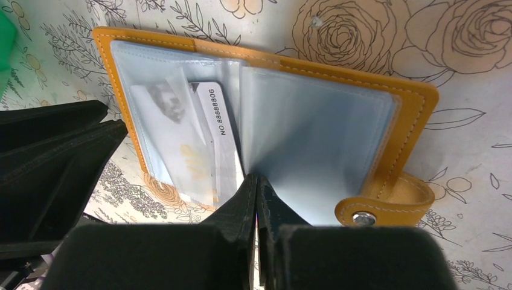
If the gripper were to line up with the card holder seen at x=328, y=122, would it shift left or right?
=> right
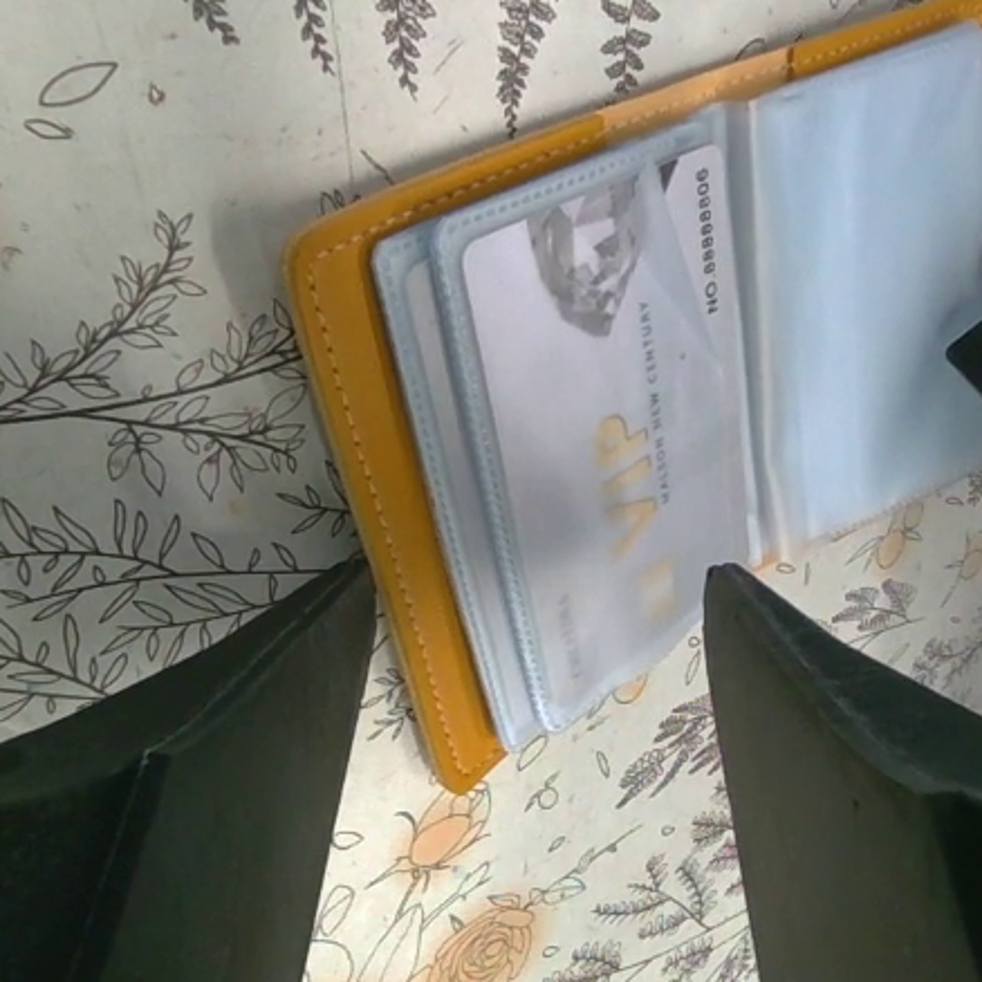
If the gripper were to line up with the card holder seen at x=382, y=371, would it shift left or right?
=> left
